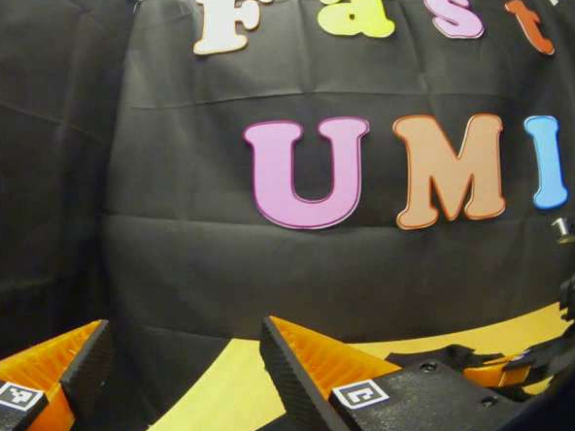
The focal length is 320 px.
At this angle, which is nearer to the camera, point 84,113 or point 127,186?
point 84,113

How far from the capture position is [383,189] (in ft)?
2.38

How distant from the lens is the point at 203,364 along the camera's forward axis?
29.61 inches

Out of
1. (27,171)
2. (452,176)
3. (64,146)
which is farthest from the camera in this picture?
(452,176)

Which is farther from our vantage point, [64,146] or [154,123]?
[154,123]

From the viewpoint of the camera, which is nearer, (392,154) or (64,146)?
(64,146)

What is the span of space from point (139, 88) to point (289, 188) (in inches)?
22.61

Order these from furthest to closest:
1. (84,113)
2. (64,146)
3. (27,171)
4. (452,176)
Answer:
(452,176), (84,113), (64,146), (27,171)

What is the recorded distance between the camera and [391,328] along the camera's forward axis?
2.414 feet

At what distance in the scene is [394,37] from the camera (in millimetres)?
712

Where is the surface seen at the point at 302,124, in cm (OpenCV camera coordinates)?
(4.7, -25.4, 74.8)

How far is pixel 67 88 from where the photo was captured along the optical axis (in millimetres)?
497

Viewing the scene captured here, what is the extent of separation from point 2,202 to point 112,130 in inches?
18.71

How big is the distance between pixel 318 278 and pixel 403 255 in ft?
0.72

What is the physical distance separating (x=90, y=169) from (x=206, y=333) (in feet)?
1.90

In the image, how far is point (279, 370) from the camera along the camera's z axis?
0.13 m

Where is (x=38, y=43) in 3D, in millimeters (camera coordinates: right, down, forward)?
(-468, -387, 364)

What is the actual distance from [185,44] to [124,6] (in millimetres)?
302

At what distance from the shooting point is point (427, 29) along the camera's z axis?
27.58 inches

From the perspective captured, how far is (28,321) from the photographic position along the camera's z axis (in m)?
0.40

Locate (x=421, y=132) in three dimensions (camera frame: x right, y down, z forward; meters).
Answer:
(0.353, -0.214, 0.708)

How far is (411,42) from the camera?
70.9 cm

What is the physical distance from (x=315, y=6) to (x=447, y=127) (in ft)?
1.79
